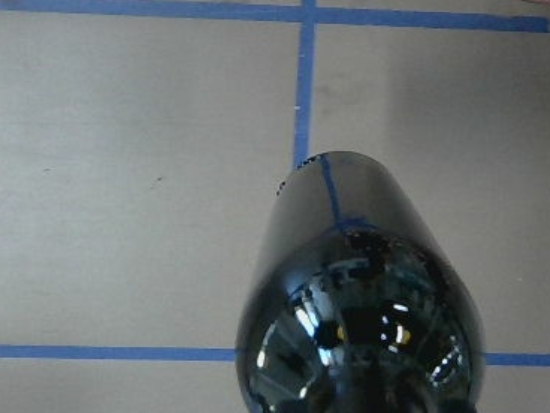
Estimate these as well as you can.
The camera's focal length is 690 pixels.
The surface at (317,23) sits 42.9 cm from the camera.
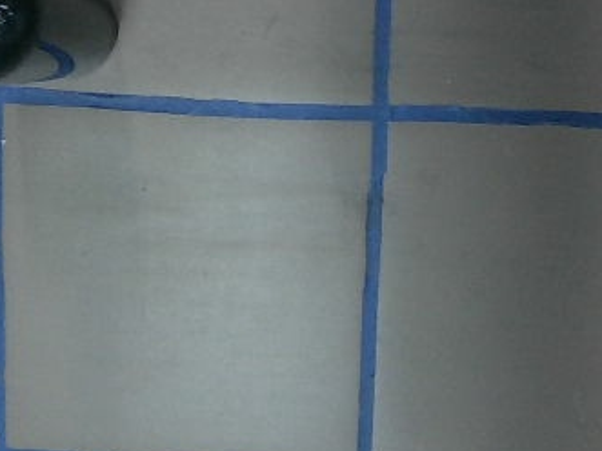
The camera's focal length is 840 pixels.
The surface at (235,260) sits 53.9 cm from the camera.
